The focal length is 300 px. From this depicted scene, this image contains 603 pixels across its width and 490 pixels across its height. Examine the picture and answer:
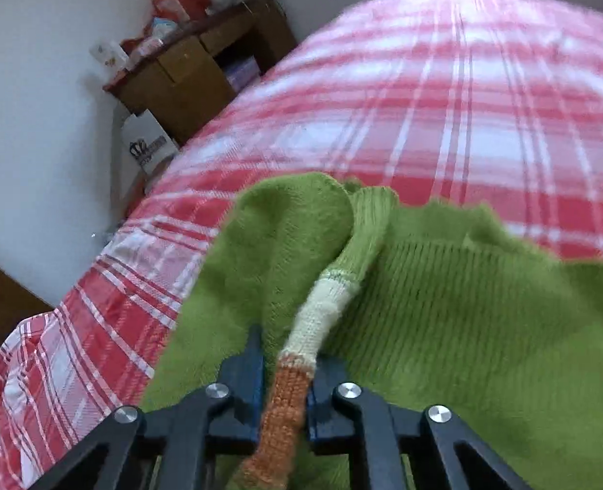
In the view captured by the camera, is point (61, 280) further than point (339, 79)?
Yes

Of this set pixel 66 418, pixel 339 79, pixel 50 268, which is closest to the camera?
pixel 66 418

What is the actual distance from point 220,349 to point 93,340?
6.92 inches

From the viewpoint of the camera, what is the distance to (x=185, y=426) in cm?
5.8

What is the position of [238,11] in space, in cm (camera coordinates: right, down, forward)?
(-33.2, -139.1, 133.3)

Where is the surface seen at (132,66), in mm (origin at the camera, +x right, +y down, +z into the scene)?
(-788, -877, 1072)

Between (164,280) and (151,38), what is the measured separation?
1.52 meters

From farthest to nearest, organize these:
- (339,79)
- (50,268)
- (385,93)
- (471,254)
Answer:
(50,268) → (339,79) → (385,93) → (471,254)

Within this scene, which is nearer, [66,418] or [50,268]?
[66,418]

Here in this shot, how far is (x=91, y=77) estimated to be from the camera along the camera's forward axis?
3.905 feet

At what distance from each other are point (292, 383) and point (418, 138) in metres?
0.20

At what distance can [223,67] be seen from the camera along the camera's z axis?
59.18 inches

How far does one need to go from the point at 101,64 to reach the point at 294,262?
1.80 meters

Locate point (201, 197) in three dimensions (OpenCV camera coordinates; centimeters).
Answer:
(-9.4, -4.5, 27.0)

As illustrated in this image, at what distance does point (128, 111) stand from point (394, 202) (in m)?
1.83

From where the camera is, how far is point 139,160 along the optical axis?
152.0 centimetres

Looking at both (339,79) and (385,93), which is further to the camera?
(339,79)

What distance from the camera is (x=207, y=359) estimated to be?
0.12 meters

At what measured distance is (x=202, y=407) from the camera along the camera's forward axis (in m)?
0.07

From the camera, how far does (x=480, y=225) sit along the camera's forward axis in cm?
13.6

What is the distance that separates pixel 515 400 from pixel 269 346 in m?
0.10

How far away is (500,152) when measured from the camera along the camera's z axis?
170 millimetres

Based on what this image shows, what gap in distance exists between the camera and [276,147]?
0.28 metres
